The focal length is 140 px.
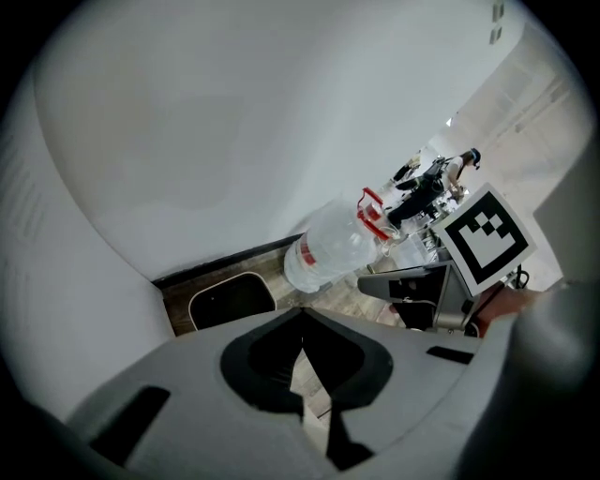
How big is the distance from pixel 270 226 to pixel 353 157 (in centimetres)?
38.0

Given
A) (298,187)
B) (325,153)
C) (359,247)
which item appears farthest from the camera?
(359,247)

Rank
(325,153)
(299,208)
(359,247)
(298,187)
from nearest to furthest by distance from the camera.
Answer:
(325,153), (298,187), (359,247), (299,208)

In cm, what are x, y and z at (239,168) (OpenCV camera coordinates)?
(-11.7, -13.8, 24.5)

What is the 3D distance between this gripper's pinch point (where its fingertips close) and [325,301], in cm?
73.2

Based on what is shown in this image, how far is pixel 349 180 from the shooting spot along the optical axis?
0.528m

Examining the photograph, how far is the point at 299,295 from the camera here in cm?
71.1

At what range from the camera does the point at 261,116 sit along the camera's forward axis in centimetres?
17.8

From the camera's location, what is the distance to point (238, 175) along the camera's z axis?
0.847 feet

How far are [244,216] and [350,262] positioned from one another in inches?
15.10

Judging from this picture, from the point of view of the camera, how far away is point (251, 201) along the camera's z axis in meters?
0.349

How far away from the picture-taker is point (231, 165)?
8.97 inches

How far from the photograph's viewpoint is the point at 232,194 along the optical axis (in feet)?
0.960

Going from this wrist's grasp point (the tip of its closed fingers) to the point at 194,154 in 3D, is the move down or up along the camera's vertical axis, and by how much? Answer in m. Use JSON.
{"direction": "up", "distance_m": 0.185}

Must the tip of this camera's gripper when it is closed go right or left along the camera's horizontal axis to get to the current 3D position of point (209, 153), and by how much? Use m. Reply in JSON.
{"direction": "left", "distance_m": 0.153}

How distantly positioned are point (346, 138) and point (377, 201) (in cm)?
28.3

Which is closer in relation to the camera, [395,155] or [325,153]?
[325,153]

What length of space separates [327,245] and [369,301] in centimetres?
72.3

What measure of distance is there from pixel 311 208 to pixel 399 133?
0.458m

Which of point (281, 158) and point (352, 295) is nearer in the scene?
point (281, 158)

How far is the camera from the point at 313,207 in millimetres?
584

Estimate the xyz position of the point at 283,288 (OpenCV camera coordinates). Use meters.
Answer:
(-0.083, 0.248, 0.692)

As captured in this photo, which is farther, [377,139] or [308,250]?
[308,250]

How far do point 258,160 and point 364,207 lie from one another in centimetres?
37.4

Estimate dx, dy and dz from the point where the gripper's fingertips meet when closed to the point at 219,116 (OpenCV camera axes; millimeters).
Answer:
(-120, -225, 35)

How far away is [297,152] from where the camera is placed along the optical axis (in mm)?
285

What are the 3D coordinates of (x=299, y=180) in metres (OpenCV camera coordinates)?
(-0.001, -0.165, 0.379)
